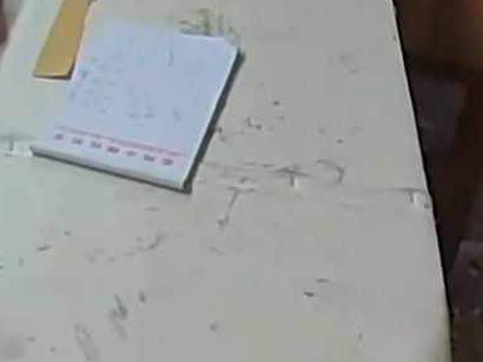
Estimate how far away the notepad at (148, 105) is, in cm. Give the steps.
Edge pixels: (164, 27), (106, 171)
Real size ≈ 15.1 cm
Apparent size = sqrt((164 - 106)^2 + (171 - 27)^2) = 155 px
Focal length ≈ 890 px
Depth = focal length * real size / apparent size = 890 * 15.1 / 155 = 86.7 cm
